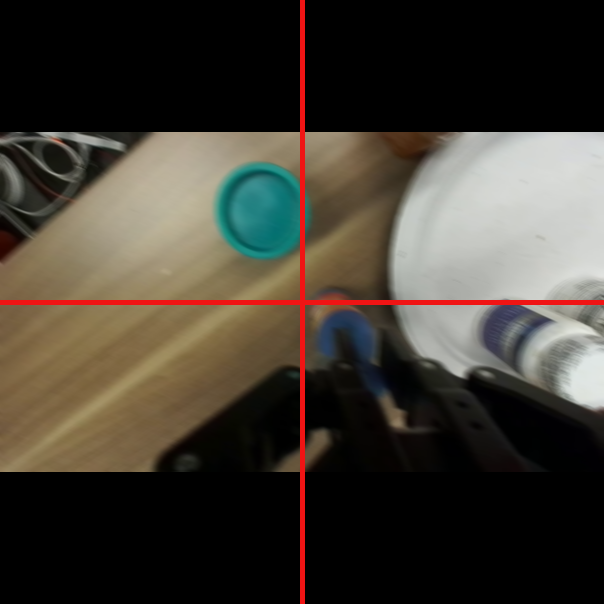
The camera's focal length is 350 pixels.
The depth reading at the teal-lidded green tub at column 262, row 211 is 193 millimeters.
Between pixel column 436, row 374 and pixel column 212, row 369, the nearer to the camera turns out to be pixel column 436, row 374.
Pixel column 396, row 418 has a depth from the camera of 292 millimeters.
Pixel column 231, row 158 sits 230 millimeters from the camera.
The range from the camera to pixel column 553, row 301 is 254 millimeters.
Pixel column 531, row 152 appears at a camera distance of 225 millimeters.
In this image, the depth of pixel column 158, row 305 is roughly 262 millimeters.
